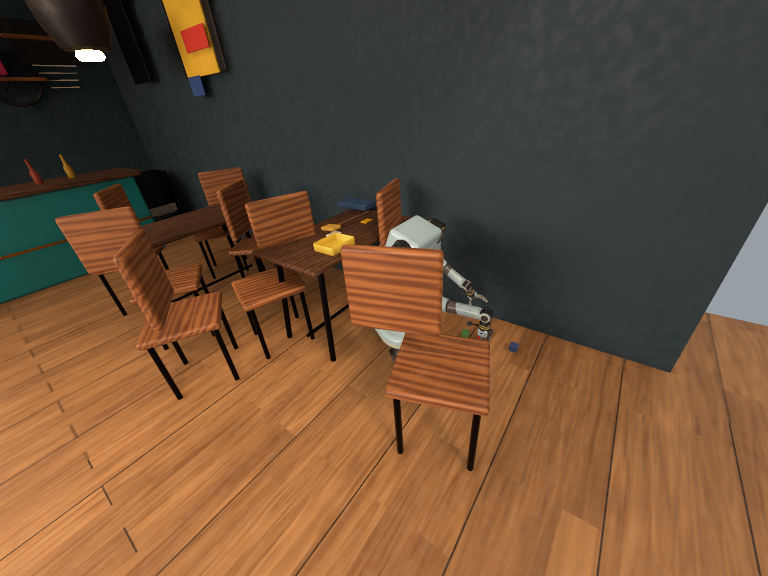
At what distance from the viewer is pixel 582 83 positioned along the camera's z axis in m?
1.60

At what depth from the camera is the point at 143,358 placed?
244.9 cm

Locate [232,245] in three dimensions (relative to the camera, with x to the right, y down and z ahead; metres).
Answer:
(-1.695, -0.476, 3.477)

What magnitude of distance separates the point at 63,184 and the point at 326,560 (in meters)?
4.60

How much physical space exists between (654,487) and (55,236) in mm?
5639

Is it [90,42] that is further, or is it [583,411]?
[90,42]

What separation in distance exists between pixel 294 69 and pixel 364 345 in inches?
93.76

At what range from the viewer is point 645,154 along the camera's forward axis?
1.58 meters

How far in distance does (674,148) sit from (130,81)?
620.3 cm

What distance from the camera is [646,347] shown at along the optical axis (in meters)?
1.99

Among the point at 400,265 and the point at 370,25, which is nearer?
the point at 400,265

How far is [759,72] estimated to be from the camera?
4.150 ft

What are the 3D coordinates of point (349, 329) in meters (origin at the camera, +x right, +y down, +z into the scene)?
(-0.286, 0.345, 2.579)

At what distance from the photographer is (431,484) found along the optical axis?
1.51 m

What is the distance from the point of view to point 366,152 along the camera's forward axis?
8.459 feet

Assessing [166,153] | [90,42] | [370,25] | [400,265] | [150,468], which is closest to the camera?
[400,265]

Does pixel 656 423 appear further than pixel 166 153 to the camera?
No

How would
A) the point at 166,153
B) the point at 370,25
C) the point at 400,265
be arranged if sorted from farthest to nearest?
the point at 166,153 → the point at 370,25 → the point at 400,265

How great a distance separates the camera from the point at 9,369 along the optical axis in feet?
8.04

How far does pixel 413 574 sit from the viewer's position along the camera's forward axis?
1.23 m

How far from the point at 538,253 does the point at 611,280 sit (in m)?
0.45

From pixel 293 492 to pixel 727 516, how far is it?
1910mm

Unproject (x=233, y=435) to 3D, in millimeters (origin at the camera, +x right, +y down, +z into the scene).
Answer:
(-877, 860, 1811)
